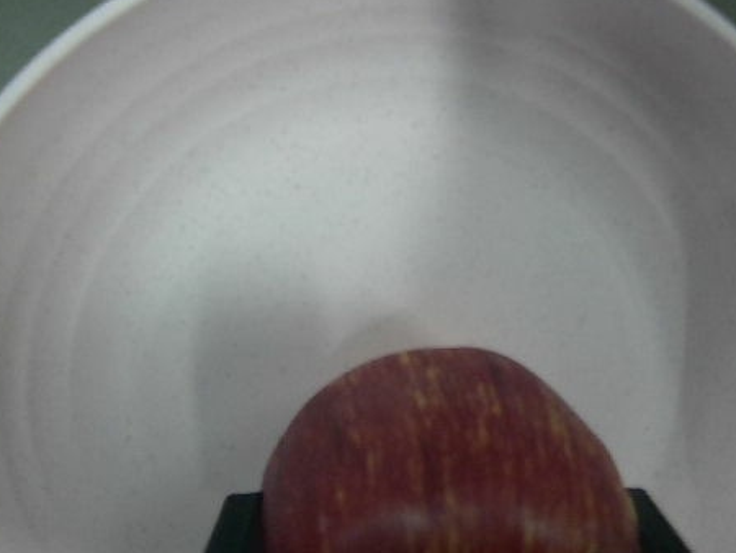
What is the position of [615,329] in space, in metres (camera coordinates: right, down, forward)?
(0.057, 0.012, 0.175)

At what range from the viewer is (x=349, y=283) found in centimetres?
16.6

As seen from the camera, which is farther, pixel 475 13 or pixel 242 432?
pixel 242 432

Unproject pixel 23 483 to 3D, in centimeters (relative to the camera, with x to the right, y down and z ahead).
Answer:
(-7.4, 4.5, 16.5)

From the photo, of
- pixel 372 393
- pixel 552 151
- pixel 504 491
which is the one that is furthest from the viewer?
pixel 552 151

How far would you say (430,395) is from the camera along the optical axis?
0.130m

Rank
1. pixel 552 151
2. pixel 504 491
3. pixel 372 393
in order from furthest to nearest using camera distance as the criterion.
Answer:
pixel 552 151
pixel 372 393
pixel 504 491

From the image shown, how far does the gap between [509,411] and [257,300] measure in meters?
0.063

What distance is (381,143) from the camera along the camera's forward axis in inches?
6.18

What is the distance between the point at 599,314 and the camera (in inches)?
6.82

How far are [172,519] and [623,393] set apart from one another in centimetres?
10.9

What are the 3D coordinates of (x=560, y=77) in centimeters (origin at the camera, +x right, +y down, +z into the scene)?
(3.9, -4.0, 15.2)

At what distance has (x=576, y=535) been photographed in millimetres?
112

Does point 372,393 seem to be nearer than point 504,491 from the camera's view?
No

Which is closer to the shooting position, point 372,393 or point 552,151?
point 372,393

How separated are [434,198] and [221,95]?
0.049 meters

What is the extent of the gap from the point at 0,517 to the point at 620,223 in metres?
0.148

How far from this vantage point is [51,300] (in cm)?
15.6

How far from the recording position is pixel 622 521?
120 millimetres

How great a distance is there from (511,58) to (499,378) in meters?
0.064

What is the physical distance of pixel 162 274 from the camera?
16.0 cm

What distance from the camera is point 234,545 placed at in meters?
0.132

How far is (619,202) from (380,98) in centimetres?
5.7
